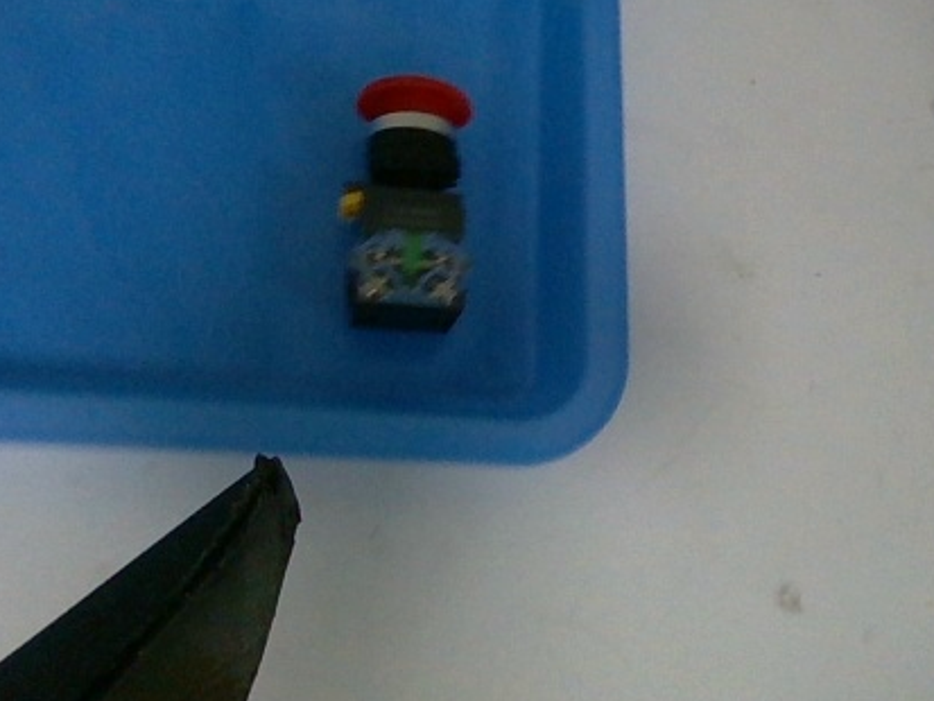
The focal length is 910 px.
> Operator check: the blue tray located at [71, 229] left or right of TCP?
left
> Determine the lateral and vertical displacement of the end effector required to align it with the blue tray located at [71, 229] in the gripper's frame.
160mm left, then 54mm down
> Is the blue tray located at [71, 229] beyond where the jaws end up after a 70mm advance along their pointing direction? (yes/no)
Yes
